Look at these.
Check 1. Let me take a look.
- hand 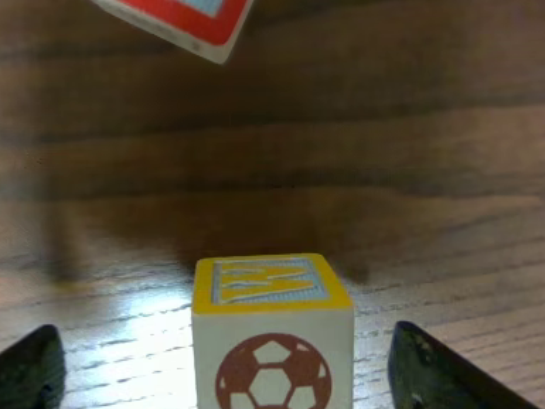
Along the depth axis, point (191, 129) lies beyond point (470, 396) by 29 millimetres.
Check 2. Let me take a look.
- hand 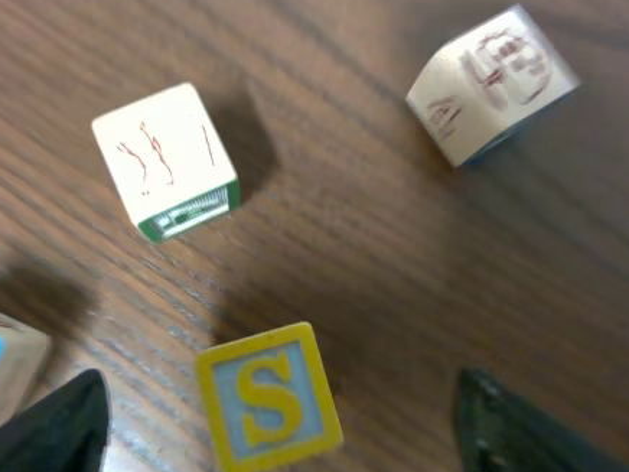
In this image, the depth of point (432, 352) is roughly 149 millimetres.
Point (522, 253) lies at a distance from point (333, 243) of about 63 millimetres.
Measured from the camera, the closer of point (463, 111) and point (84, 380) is point (84, 380).
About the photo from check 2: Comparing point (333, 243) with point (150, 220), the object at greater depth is point (333, 243).
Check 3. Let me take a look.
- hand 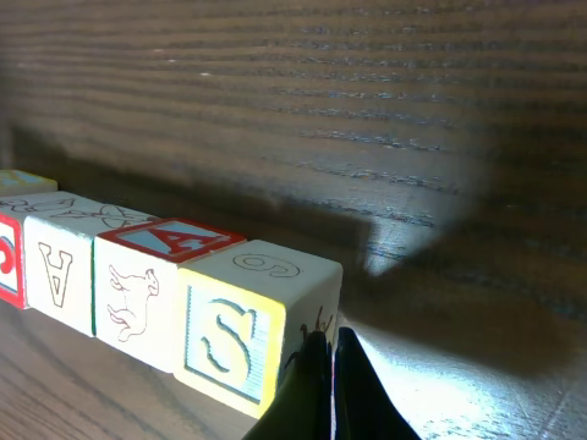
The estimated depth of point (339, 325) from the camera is 109 millimetres.
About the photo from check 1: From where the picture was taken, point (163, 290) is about 111 millimetres away.
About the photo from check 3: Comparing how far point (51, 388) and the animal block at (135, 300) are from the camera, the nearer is the animal block at (135, 300).
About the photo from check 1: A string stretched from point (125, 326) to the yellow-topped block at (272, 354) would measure 46 millimetres.
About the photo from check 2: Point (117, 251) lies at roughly 142 millimetres from the camera.
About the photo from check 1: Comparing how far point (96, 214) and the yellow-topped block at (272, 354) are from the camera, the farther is point (96, 214).
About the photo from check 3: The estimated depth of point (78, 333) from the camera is 171 millimetres.
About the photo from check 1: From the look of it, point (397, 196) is 112 millimetres from the camera.
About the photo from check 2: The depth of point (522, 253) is 160 millimetres.
